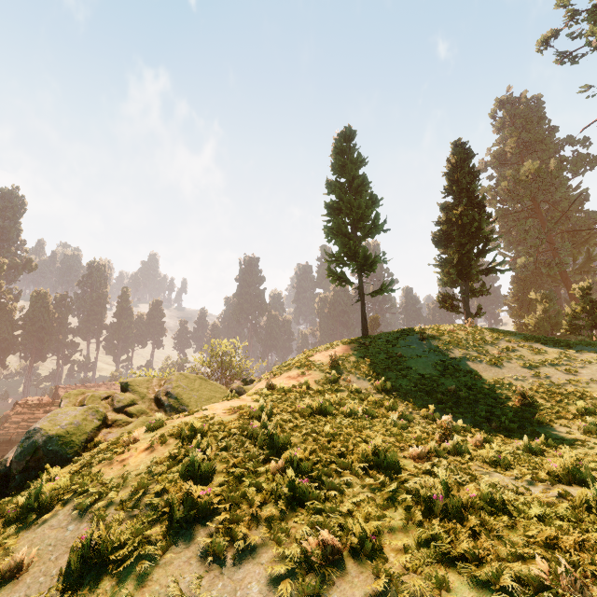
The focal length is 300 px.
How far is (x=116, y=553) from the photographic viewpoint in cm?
409

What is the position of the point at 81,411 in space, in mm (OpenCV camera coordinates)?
(-6448, 3370, 8875)

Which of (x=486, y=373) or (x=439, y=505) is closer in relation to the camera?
(x=439, y=505)

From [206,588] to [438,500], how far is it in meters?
3.16

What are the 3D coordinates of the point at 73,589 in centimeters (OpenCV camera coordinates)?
(-284, 366, 376)

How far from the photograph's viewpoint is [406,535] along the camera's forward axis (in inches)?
154

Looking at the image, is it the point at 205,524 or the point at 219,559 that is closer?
the point at 219,559

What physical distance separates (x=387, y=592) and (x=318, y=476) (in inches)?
80.7

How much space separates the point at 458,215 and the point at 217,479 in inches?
998

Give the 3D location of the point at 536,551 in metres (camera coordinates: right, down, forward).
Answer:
(2.71, 2.88, 3.40)

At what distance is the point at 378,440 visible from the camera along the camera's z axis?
618cm

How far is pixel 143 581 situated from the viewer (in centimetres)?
373

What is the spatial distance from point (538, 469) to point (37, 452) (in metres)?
11.4

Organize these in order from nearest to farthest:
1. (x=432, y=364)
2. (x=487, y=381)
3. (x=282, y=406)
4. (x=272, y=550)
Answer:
(x=272, y=550), (x=282, y=406), (x=487, y=381), (x=432, y=364)

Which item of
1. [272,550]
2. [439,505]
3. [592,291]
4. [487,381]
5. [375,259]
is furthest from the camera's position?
[592,291]

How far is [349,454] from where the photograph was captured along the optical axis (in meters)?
5.79

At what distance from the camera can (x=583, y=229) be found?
54719 mm

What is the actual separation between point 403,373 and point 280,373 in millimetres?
6090

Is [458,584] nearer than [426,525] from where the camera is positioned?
Yes

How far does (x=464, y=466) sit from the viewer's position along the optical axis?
5.66 meters

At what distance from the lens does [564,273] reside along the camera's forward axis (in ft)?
169

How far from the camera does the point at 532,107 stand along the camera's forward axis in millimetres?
63156

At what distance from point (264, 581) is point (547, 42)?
43611mm
